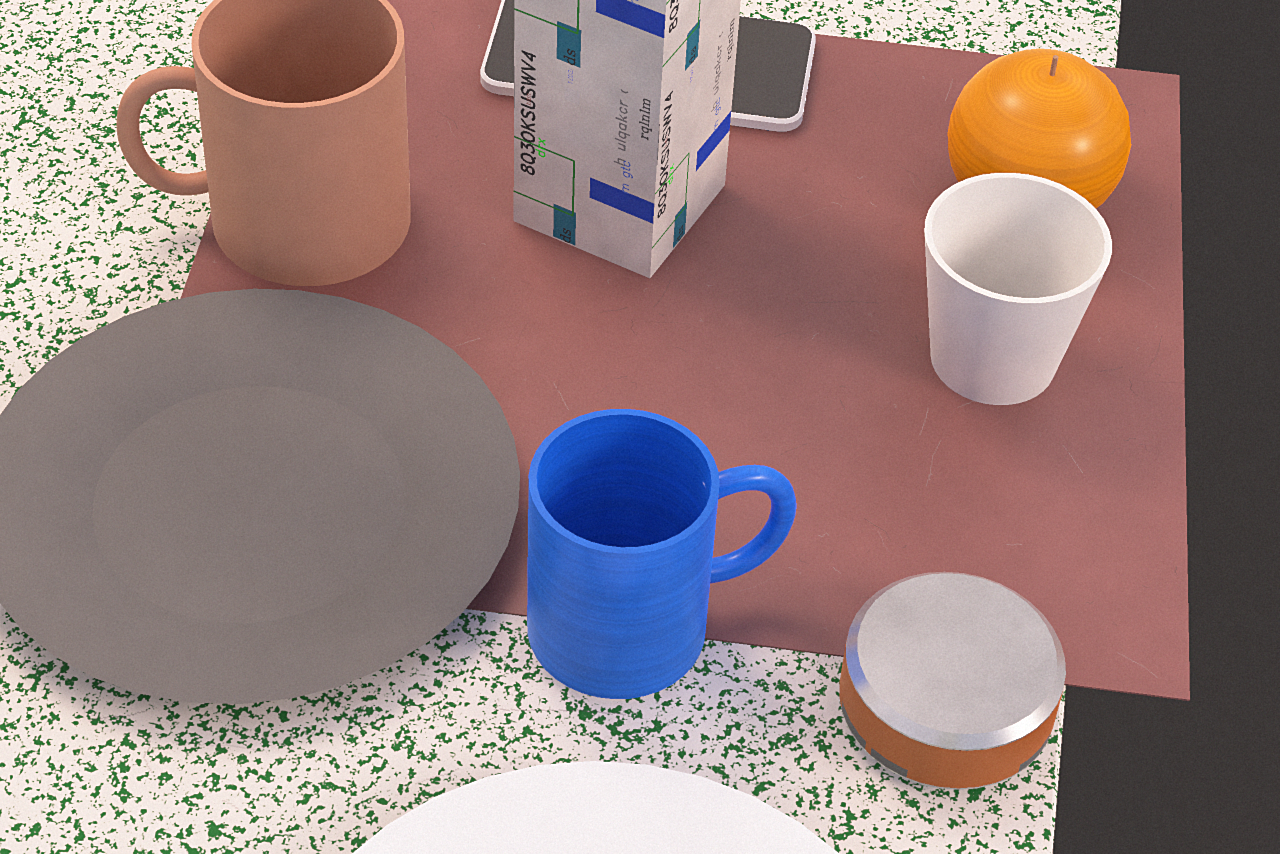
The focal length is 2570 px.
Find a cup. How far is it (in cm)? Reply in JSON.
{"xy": [1012, 258], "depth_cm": 113.7}
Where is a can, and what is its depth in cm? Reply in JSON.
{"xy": [951, 680], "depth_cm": 98.0}
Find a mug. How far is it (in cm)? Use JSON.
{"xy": [632, 593], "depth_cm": 96.1}
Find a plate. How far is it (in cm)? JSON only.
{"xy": [250, 496], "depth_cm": 106.8}
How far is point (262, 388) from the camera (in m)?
1.108
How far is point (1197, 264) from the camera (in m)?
2.533
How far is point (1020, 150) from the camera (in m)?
1.147
